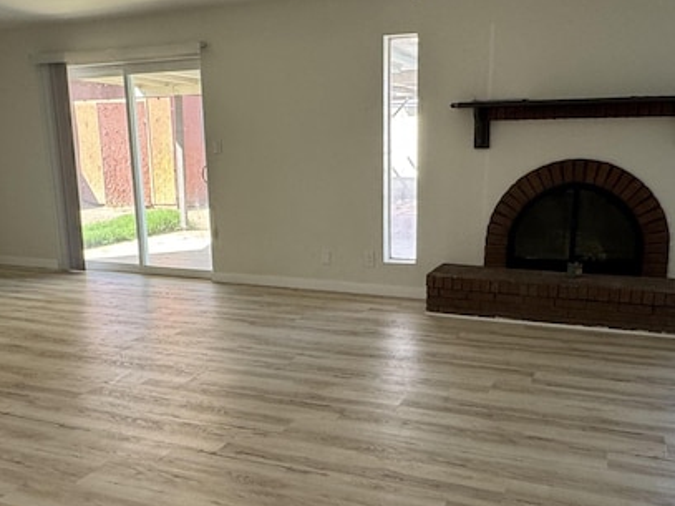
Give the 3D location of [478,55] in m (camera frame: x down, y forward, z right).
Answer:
(-1.49, 5.14, 1.07)

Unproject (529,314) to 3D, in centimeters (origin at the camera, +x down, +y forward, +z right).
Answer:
(44, 473, 137)

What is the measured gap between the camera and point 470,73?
5.19 metres

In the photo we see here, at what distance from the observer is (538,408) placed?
3.22 metres

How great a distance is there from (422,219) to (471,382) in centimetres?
211

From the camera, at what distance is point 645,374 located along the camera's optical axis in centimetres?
367

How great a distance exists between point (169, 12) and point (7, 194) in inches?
112

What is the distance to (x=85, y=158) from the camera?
22.7 feet

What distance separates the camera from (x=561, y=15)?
4894mm

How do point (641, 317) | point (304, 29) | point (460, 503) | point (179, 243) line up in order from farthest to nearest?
point (179, 243)
point (304, 29)
point (641, 317)
point (460, 503)

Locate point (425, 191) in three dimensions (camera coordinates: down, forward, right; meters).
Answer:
(-0.49, 5.43, 0.71)

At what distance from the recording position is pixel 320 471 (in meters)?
2.61

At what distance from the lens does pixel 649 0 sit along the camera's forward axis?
4.67 metres

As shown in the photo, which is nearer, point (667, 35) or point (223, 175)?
point (667, 35)

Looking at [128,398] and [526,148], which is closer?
[128,398]

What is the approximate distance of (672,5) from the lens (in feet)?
15.2

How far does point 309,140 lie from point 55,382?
9.92 ft

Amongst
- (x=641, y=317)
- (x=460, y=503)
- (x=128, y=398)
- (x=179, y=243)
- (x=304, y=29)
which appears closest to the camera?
(x=460, y=503)

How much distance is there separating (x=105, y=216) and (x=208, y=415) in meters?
4.38

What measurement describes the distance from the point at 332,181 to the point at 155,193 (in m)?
2.01

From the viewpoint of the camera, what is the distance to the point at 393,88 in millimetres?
5514

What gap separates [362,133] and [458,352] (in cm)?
224

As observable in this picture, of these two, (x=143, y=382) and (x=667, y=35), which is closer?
(x=143, y=382)
